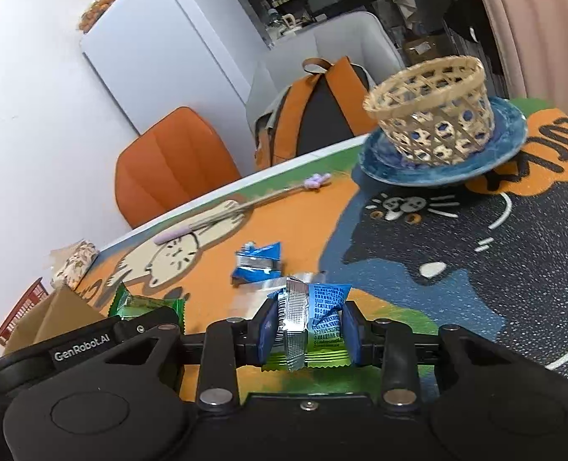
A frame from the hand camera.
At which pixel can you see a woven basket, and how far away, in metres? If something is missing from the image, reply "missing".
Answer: (430, 110), 0.193 m
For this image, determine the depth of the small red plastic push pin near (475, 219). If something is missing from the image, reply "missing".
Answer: missing
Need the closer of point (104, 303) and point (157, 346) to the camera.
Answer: Point (157, 346)
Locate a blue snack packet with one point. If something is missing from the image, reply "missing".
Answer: (321, 311)
